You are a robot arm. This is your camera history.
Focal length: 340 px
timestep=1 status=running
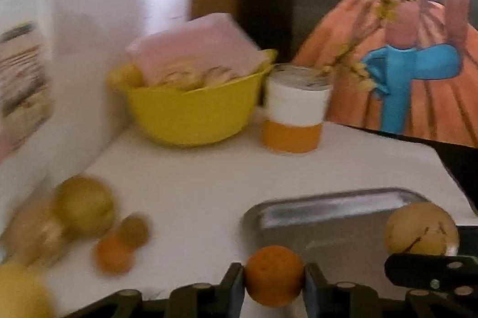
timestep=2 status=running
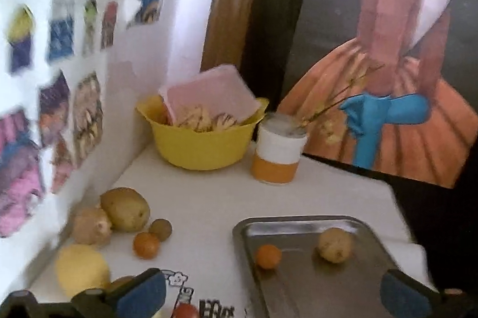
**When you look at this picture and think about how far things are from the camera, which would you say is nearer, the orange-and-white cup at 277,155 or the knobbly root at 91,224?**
the knobbly root

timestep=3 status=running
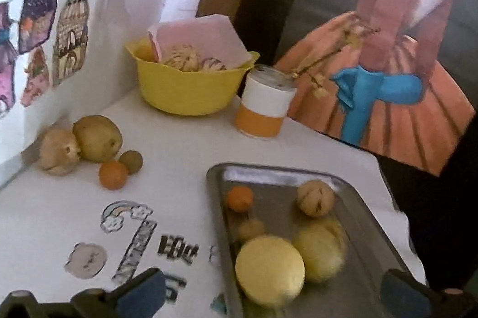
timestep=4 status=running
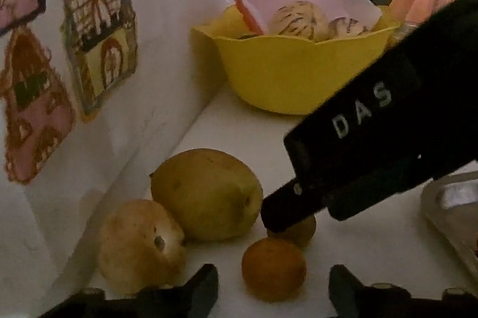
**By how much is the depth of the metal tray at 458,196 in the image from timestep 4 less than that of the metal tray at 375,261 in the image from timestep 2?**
8.2 in

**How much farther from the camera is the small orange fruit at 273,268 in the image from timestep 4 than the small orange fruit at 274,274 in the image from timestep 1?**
1.2 in

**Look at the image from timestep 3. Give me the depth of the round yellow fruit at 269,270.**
10.0 in

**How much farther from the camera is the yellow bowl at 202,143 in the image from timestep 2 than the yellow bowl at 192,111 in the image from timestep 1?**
5.2 in

